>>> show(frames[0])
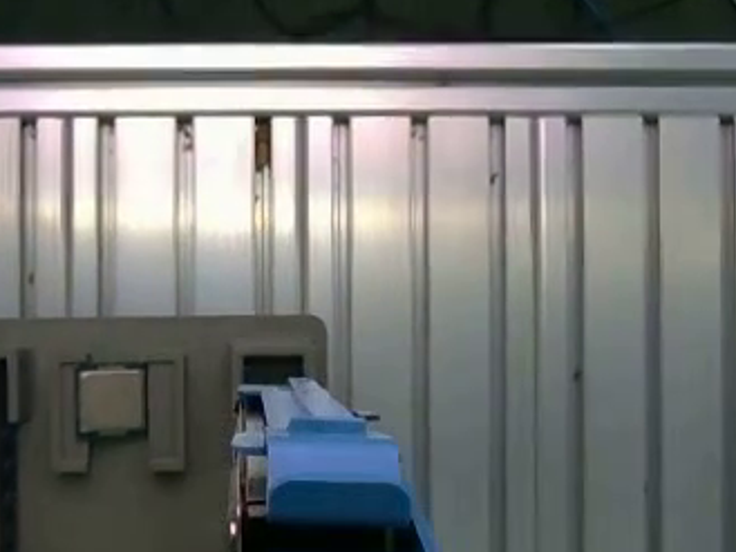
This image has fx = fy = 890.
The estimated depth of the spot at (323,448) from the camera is 11.7 cm.
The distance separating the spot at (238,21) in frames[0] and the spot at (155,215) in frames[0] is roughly 92.4 cm.
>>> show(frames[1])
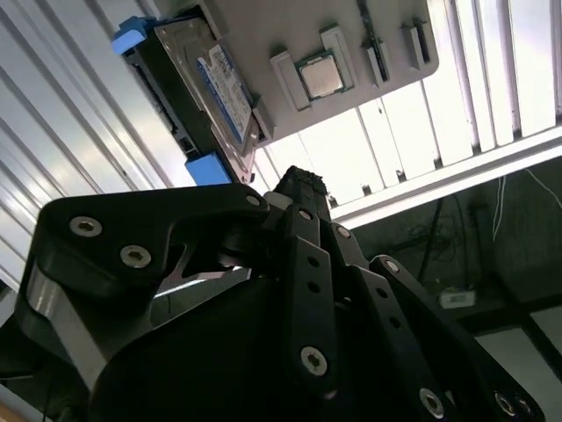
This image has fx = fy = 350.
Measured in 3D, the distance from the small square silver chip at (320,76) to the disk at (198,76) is 14.3 cm.
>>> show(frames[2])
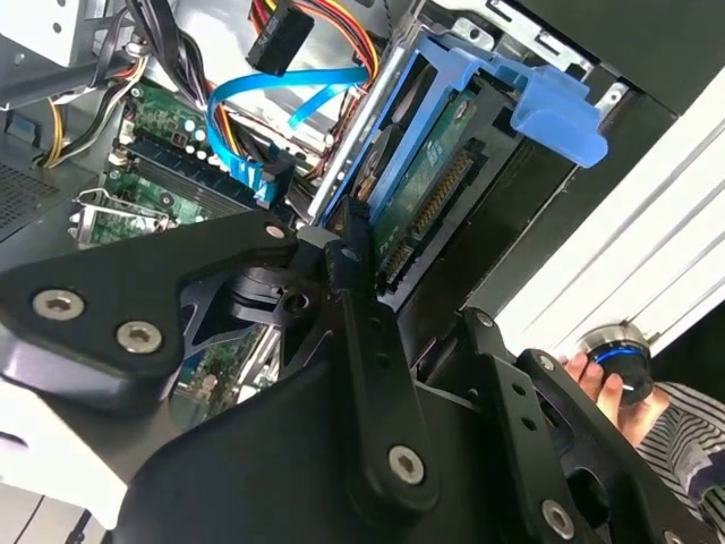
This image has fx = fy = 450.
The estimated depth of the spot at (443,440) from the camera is 8.0 cm.
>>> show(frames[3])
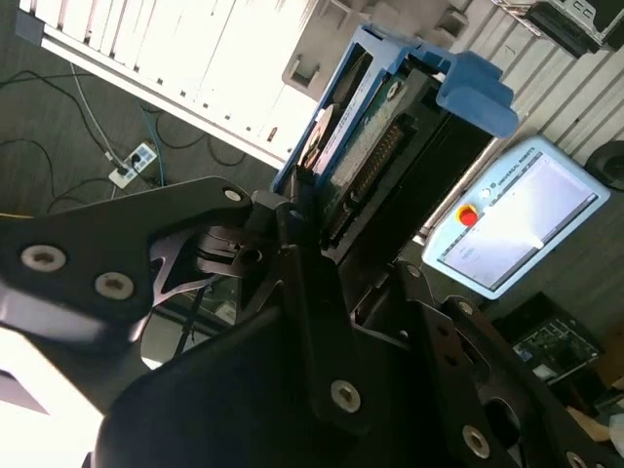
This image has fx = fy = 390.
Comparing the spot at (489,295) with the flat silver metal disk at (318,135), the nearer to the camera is the flat silver metal disk at (318,135).
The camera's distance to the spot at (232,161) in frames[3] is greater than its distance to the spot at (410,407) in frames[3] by 150.4 cm.
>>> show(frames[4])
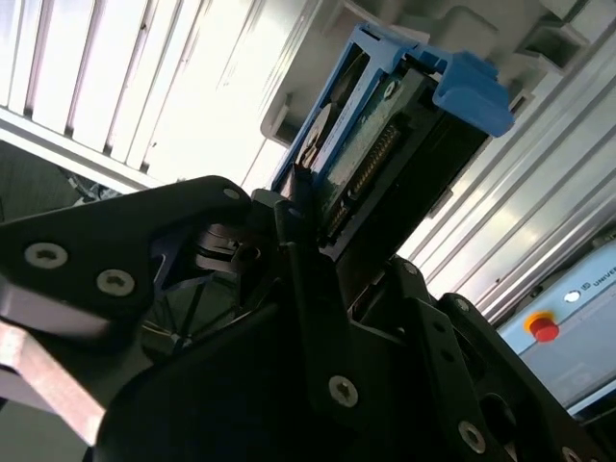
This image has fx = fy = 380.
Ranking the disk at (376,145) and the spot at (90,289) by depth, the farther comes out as the disk at (376,145).
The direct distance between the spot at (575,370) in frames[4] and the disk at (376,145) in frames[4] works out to 57.8 cm.
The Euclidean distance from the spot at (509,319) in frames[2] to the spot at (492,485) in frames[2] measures 38.9 cm.
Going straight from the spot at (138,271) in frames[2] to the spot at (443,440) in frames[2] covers 6.1 cm.
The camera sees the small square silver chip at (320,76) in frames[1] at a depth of 31.2 cm.
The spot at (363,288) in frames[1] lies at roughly 9.3 cm from the camera.
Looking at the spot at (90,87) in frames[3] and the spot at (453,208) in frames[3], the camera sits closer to the spot at (453,208) in frames[3].
